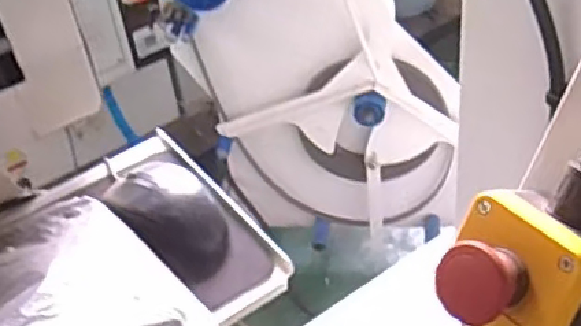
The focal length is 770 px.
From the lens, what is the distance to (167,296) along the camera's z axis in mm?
510

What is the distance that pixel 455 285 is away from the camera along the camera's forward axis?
0.367 metres

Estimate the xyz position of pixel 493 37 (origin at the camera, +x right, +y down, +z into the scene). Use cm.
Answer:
(22.6, -13.9, 84.4)

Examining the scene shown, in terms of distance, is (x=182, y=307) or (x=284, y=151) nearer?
(x=182, y=307)

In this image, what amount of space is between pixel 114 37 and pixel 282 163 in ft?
1.669

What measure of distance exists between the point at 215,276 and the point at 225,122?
1.227 m

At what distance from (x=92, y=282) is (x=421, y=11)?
2135 mm

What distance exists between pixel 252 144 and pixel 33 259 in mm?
1287

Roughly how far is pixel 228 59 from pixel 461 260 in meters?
1.334

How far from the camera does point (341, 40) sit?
61.53 inches

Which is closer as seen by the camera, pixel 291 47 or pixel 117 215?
pixel 117 215

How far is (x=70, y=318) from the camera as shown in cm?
48.3

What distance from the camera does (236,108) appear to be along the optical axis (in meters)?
1.740

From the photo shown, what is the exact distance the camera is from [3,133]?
627mm

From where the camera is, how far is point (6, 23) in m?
0.597

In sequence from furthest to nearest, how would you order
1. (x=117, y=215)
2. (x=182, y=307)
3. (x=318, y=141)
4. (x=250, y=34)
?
1. (x=318, y=141)
2. (x=250, y=34)
3. (x=117, y=215)
4. (x=182, y=307)

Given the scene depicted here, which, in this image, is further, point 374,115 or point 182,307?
point 374,115

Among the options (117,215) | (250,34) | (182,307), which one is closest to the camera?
(182,307)

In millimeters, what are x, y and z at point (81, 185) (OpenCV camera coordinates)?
(-172, 19, 640)

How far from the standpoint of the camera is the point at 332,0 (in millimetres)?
1505

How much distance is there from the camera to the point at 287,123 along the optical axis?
1750 millimetres

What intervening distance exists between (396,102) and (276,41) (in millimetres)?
288

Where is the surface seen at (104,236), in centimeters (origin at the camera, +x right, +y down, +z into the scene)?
(-13.2, 5.2, 55.2)
